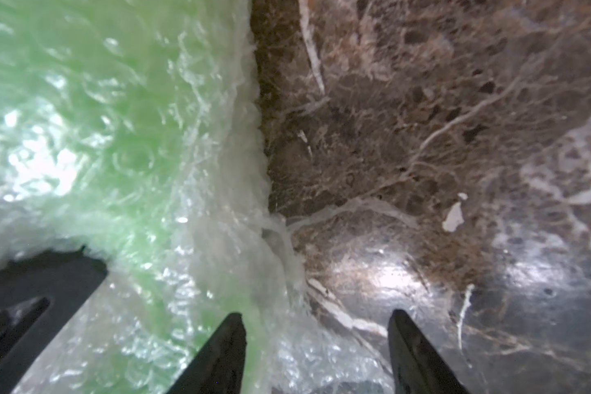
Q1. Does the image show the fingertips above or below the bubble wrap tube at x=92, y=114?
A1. below

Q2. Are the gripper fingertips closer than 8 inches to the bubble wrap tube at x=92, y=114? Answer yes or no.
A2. yes

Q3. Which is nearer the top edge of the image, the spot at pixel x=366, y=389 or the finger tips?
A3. the finger tips

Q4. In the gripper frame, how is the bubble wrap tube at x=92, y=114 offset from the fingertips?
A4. left: 2.4 inches, up: 2.7 inches and forward: 0.3 inches

